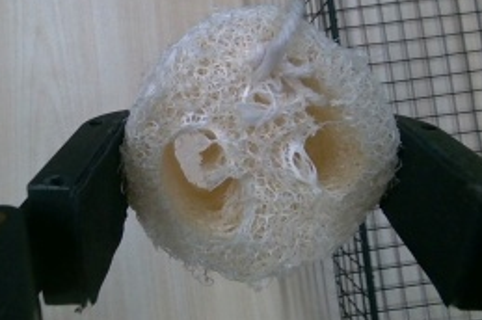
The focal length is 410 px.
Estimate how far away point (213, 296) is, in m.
0.258
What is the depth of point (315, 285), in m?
0.258
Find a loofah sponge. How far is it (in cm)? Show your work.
Pixel: (261, 144)
Edges: (165, 249), (342, 48)
Span in the image = √((342 - 165)² + (249 - 48)²) = 268 px
Actual span ≈ 5.1 cm
Depth = focal length · actual span / span in the image = 410 · 5.1 / 268 = 7.8 cm
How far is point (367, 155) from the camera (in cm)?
7.5
